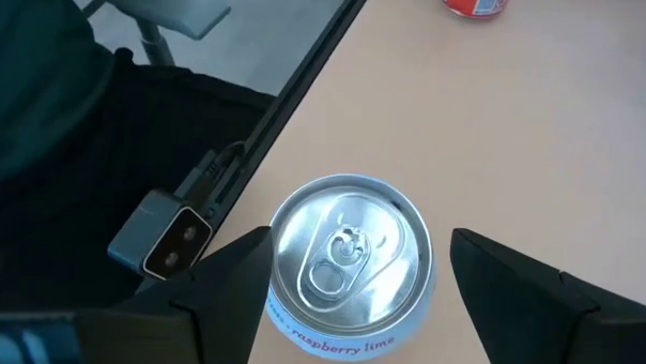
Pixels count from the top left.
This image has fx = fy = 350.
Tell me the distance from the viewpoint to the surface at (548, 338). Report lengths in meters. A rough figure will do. 0.06
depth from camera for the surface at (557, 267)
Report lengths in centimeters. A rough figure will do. 23
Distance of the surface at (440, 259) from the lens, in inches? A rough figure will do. 9
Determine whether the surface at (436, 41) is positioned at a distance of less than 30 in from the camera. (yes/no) yes
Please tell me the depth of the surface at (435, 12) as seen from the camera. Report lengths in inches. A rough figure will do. 14
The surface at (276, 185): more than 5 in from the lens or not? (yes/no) yes
